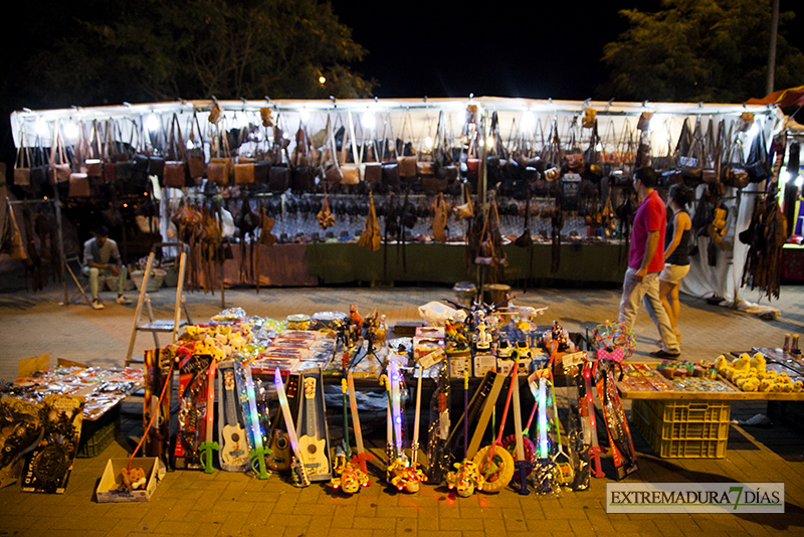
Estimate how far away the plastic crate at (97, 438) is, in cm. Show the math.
Opposite edges: (76, 456), (115, 429)
True size ≈ 35.4 cm
Apparent size = √((115 - 76)² + (456 - 429)²) = 47 px
Focal length ≈ 500 px
Distance from the camera = focal length · true size / apparent size = 500 · 35.4 / 47 = 376.6 cm
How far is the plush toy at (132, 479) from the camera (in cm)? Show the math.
Opposite edges: (122, 478), (146, 478)
True size ≈ 15.5 cm
Apparent size = 146 - 122 = 24 px
Distance from the camera = focal length · true size / apparent size = 500 · 15.5 / 24 = 322.9 cm
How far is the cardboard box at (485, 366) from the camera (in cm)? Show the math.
Opposite edges: (473, 365), (496, 365)
True size ≈ 15.5 cm
Apparent size = 496 - 473 = 23 px
Distance from the camera = focal length · true size / apparent size = 500 · 15.5 / 23 = 337.0 cm
